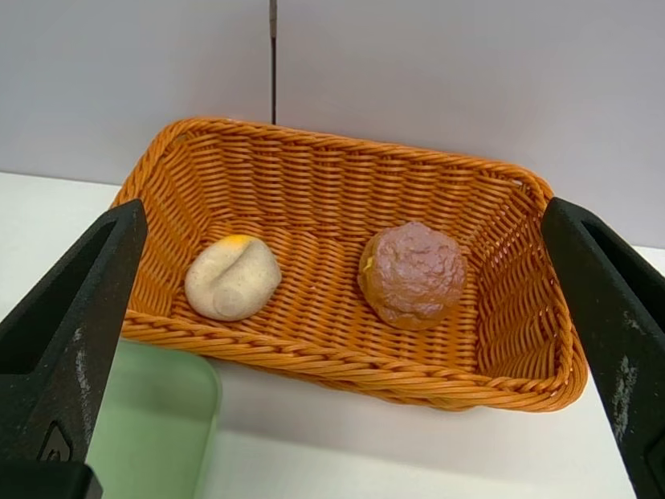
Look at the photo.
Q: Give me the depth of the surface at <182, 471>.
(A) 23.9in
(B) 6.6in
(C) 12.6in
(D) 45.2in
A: (C)
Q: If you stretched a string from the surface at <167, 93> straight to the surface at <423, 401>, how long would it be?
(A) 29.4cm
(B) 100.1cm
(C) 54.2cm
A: (A)
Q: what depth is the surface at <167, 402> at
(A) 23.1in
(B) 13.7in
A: (B)
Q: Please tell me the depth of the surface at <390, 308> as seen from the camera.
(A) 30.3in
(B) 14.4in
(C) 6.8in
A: (B)
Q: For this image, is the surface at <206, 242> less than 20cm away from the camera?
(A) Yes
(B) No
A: (B)
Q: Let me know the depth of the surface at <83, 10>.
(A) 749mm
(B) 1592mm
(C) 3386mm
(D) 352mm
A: (D)
